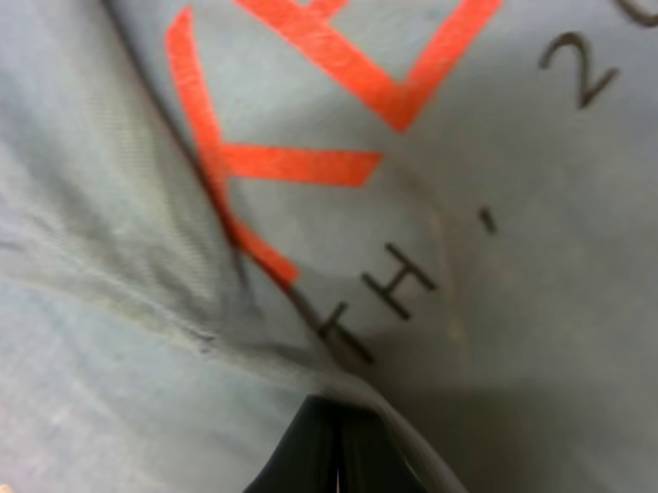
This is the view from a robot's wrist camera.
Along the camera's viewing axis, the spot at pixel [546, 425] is 3.7 inches out.
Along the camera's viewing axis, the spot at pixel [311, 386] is 3.9 inches out.
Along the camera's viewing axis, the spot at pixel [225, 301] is 4.1 inches out.
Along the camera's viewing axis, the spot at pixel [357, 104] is 3.7 inches out.
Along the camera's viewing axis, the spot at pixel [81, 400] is 4.7 inches out.
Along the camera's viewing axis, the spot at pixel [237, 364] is 4.1 inches out.
